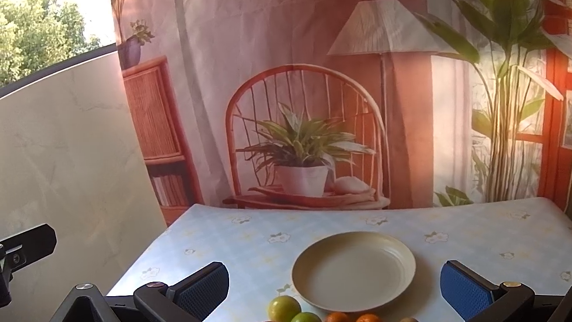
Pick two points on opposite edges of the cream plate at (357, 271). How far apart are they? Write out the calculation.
Physical size: about 19.2 cm
Opposite edges: (291, 272), (414, 272)
Apparent size = 414 - 291 = 123 px
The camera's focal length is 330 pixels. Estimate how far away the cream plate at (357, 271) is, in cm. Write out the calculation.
Depth = focal length * physical size / apparent size = 330 * 19.2 / 123 = 51.5 cm
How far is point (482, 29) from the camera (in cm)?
59.3
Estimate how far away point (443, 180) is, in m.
0.774
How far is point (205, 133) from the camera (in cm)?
81.5
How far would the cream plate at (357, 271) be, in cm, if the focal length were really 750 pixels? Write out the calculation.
Depth = focal length * physical size / apparent size = 750 * 19.2 / 123 = 117.1 cm
